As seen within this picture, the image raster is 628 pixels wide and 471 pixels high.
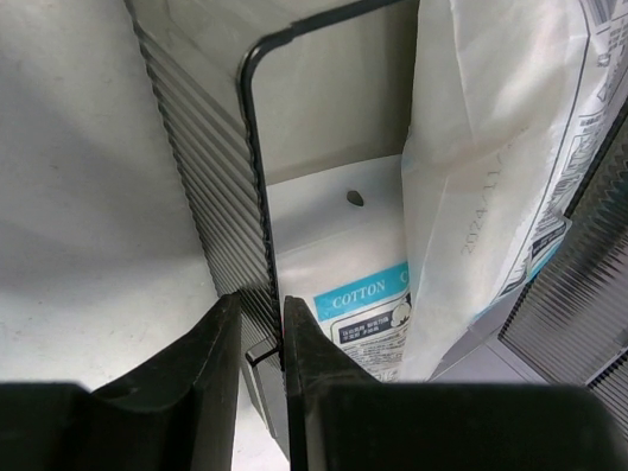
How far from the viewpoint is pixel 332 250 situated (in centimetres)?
16.7

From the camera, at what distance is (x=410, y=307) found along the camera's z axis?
0.18 meters

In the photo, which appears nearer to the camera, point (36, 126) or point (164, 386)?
point (164, 386)

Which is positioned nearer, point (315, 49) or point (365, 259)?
point (315, 49)

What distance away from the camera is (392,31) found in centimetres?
14.3

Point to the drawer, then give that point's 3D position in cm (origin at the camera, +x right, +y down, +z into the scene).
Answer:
[205, 166], at (-2.6, -1.7, 11.1)

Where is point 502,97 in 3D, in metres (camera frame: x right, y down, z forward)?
(0.051, -0.038, 0.132)

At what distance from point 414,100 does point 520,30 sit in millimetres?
31

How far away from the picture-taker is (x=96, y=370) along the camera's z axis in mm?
161

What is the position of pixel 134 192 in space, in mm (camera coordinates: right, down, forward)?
(-50, -12, 127)

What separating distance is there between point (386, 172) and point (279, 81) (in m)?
0.05

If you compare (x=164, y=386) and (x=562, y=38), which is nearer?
(x=164, y=386)

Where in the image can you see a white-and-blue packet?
[343, 278]

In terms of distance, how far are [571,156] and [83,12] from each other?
5.50 inches

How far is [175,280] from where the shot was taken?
160 millimetres

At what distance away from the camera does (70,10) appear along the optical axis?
91mm

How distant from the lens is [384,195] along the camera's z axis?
17.1 cm

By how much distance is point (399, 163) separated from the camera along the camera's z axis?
16.8 centimetres
